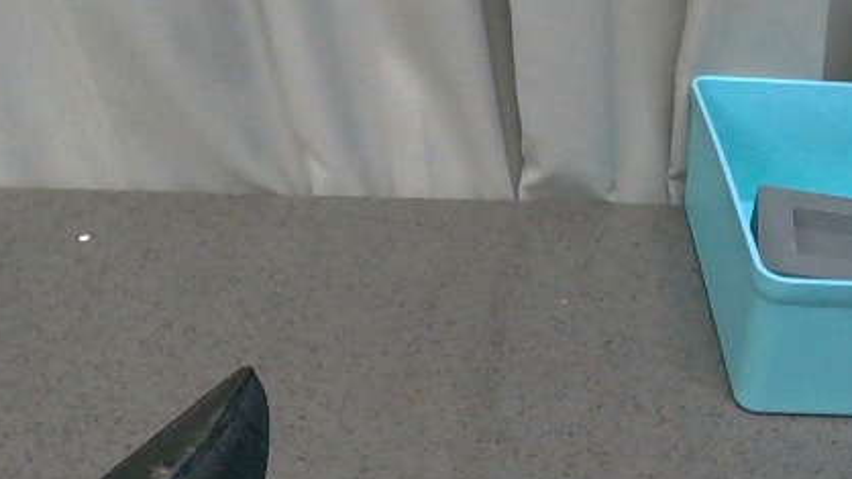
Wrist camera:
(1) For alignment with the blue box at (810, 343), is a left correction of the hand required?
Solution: no
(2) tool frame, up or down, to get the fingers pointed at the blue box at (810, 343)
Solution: down
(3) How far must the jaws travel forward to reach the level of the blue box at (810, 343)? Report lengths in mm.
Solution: 257 mm
